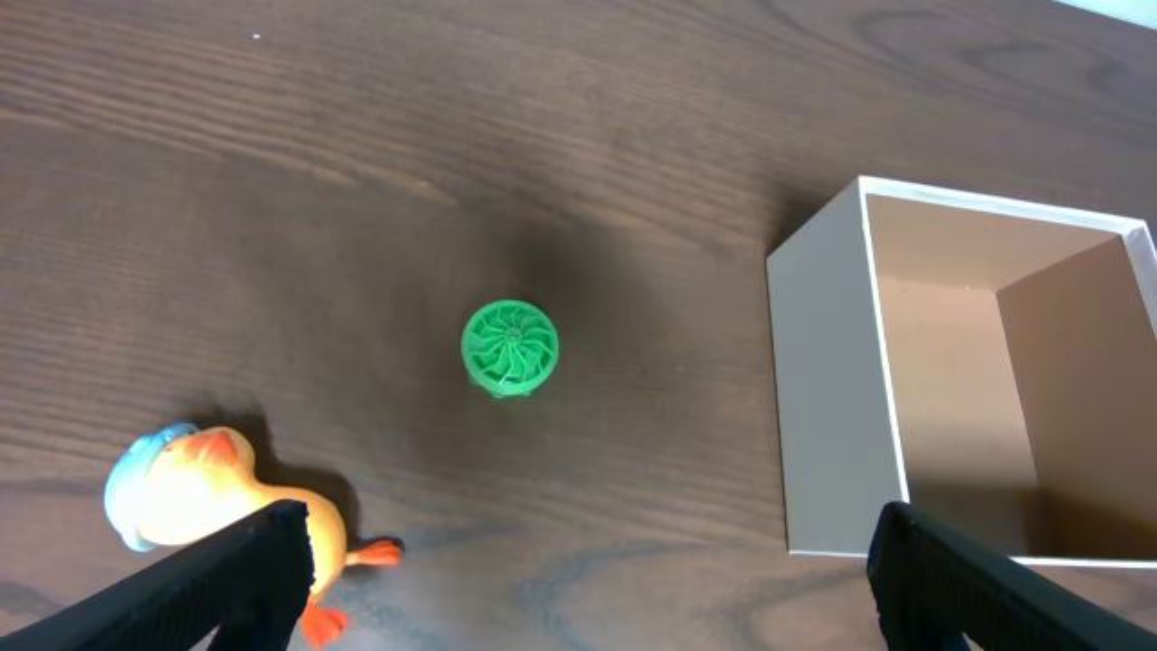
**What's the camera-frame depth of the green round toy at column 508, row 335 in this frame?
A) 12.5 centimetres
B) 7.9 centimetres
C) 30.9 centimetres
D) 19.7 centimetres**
C

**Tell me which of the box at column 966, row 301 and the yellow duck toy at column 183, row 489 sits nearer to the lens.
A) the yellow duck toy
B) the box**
A

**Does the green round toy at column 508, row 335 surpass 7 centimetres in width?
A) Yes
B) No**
B

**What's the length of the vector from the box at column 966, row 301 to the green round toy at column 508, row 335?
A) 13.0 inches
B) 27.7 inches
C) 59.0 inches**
A

